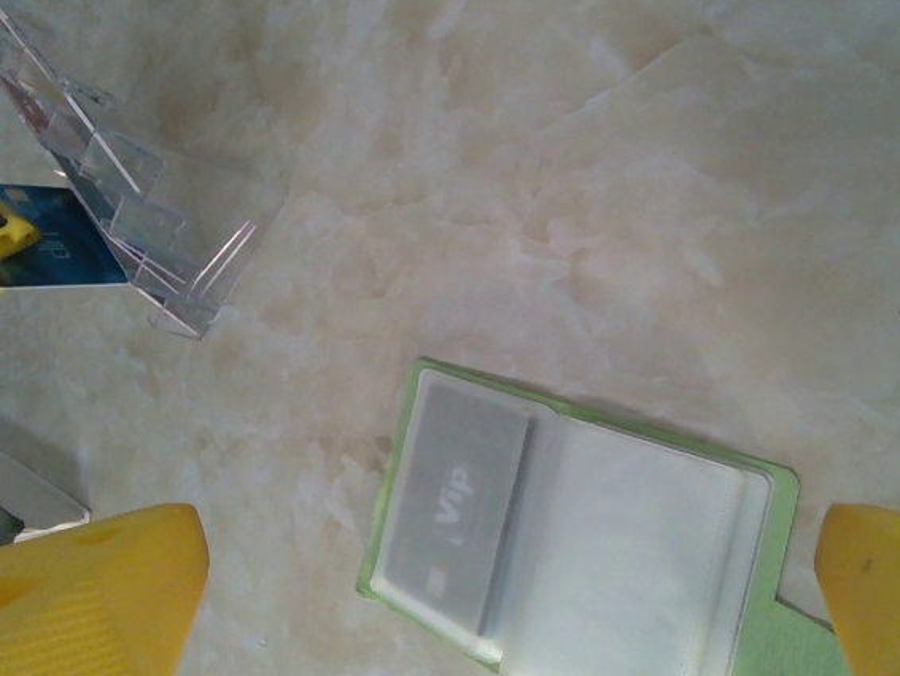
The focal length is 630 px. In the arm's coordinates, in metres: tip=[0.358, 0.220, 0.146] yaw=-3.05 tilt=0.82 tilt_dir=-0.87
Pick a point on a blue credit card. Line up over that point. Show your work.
Blue credit card: at (72, 255)
Where the gripper would land: (720, 475)
Gap right in the image ≈ -0.283 m
Gap up in the image ≈ 0.097 m
Image right, in the arm's axes = (cos(yaw), sin(yaw)) = (cos(-3.05), sin(-3.05)) = (-0.996, -0.091)
Image up, in the arm's axes = (-sin(yaw), cos(yaw)) = (0.091, -0.996)
Move = gap right * image right + gap up * image up = -0.283 * (-0.996, -0.091) + 0.097 * (0.091, -0.996) = (0.291, -0.071) m
Target = tip + move = (0.358, 0.220) + (0.291, -0.071) = (0.649, 0.149) m
Distance to move = sqrt(0.291^2 + (-0.071)^2) = 0.300 m
Lined up to begin with (within 0.02 m)? 0.300 >= 0.02, so no
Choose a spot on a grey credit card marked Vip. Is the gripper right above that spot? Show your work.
Grey credit card marked Vip: at (471, 438)
Where the gripper would land: (720, 475)
Gap right in the image ≈ -0.094 m
Gap up in the image ≈ 0.012 m
Image right, in the arm's axes = (cos(yaw), sin(yaw)) = (cos(-3.05), sin(-3.05)) = (-0.996, -0.091)
Image up, in the arm's axes = (-sin(yaw), cos(yaw)) = (0.091, -0.996)
Move = gap right * image right + gap up * image up = -0.094 * (-0.996, -0.091) + 0.012 * (0.091, -0.996) = (0.095, -0.003) m
Target = tip + move = (0.358, 0.220) + (0.095, -0.003) = (0.453, 0.217) m
Distance to move = sqrt(0.095^2 + (-0.003)^2) = 0.095 m
Lined up (within 0.02 m)? 0.095 >= 0.02, so no
